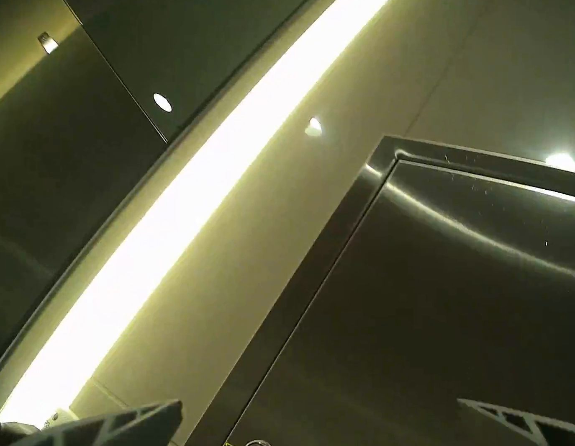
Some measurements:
Need depth of the point at (247, 406) from the camera. Answer in inches. Digits only.
=> 9.9
Please compute the straight-line distance between the point at (388, 40) and the point at (560, 93). Answer in inches. Digits only.
=> 8.2
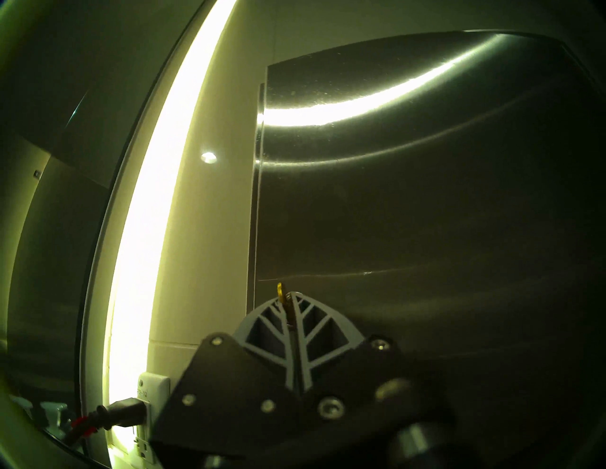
Need depth of the point at (152, 223) from the camera. Answer in inches. Digits only.
=> 10.5
Please compute the straight-line distance between the point at (243, 245) and the point at (163, 248). Answer in inches. Digits only.
=> 4.4
